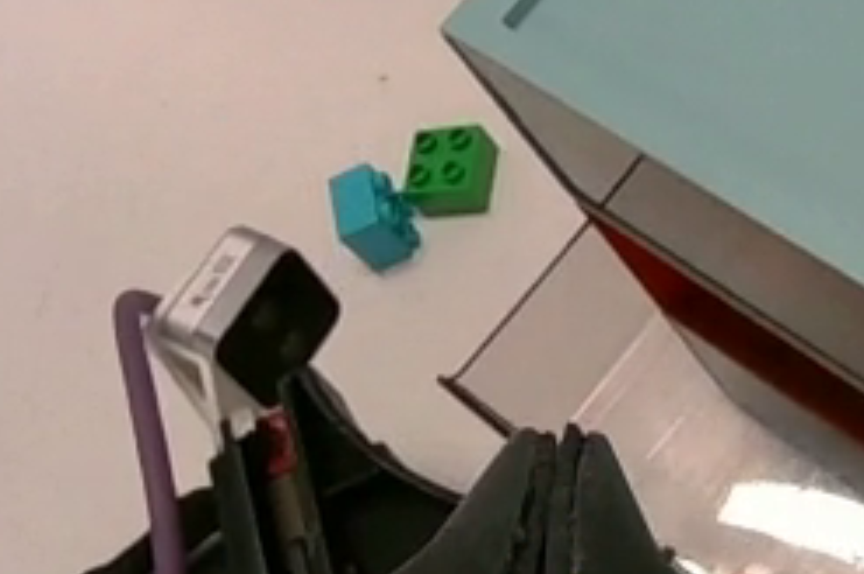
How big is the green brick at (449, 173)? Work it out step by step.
Physical size ≈ 3.7 cm
Endpoints: (449, 127), (449, 215)
Size in pixels = 215 − 127 = 88 px
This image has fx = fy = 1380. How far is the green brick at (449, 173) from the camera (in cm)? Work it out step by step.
Distance from the camera = focal length × physical size ÷ size in pixels = 1380 × 3.7 ÷ 88 = 58.0 cm
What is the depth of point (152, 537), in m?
0.38
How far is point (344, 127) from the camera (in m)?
0.63
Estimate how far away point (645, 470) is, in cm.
50.4
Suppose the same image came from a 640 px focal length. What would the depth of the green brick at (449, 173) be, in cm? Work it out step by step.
Distance from the camera = focal length × physical size ÷ size in pixels = 640 × 3.7 ÷ 88 = 26.9 cm
